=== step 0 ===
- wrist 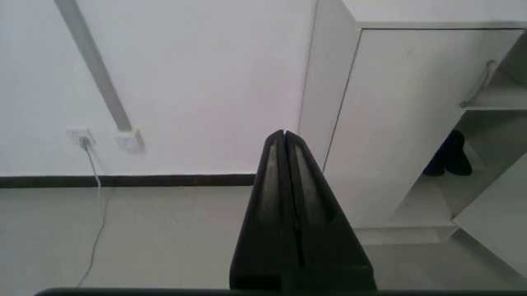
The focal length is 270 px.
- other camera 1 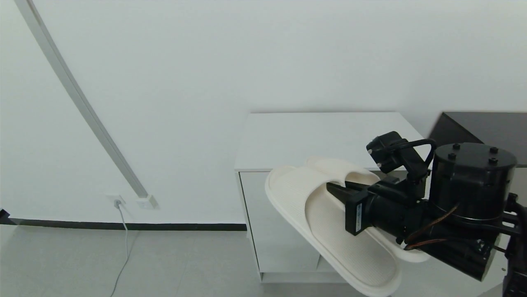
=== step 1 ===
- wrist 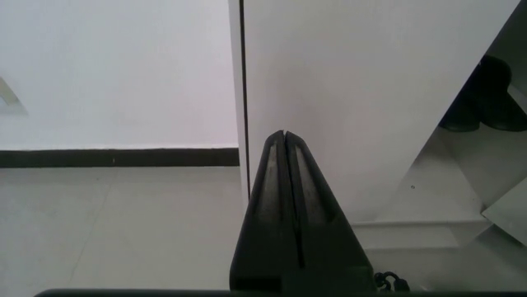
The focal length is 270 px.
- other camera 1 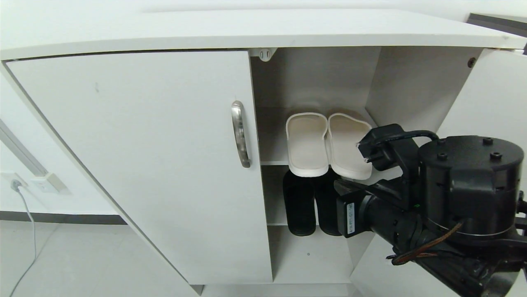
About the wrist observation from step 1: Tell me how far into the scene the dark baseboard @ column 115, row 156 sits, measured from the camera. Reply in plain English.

About 812 mm.

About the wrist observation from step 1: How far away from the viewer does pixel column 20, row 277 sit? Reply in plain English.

That's 633 mm.

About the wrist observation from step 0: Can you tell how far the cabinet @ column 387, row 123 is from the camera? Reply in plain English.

That's 548 mm.

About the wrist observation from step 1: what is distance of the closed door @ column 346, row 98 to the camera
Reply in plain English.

I'd say 309 mm.

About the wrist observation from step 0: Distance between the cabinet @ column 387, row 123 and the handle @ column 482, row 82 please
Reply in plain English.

Just about 175 mm.

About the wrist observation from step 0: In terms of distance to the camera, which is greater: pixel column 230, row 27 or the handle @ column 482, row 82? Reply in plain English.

Pixel column 230, row 27 is further away.

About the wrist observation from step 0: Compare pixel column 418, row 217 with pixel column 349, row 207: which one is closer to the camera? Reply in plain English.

pixel column 349, row 207

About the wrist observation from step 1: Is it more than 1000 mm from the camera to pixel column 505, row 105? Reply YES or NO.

NO

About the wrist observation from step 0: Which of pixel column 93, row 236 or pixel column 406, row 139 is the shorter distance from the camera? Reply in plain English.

Pixel column 406, row 139 is closer to the camera.

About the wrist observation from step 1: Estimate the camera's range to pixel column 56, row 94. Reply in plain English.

It's about 663 mm away.

